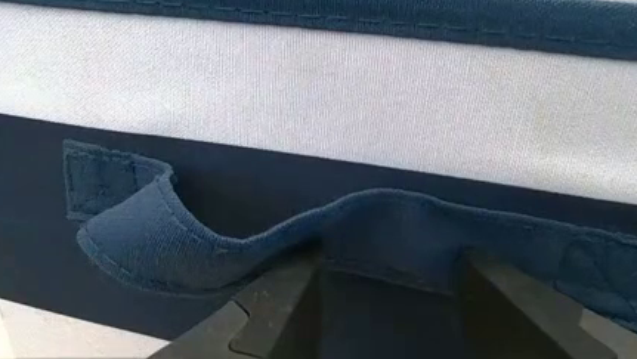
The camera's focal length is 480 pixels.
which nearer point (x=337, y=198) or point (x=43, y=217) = point (x=337, y=198)
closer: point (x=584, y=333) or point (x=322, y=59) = point (x=584, y=333)
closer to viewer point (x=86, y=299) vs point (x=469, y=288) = point (x=469, y=288)
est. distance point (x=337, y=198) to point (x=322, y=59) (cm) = 3.1
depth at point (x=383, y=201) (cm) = 10.2
